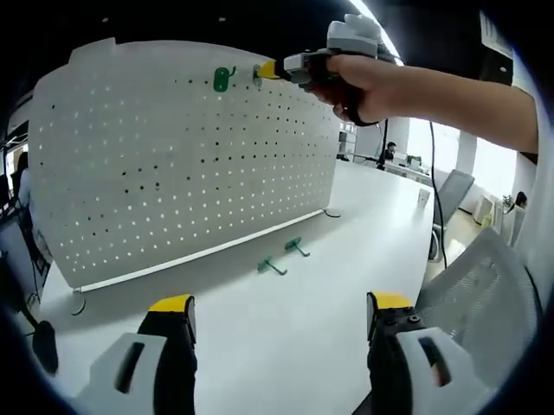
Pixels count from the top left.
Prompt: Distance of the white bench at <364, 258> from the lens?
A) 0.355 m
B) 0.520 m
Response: A) 0.355 m

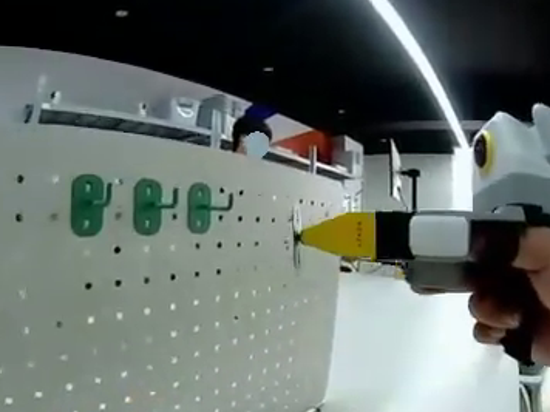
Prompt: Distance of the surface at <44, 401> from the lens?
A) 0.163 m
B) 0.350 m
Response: A) 0.163 m

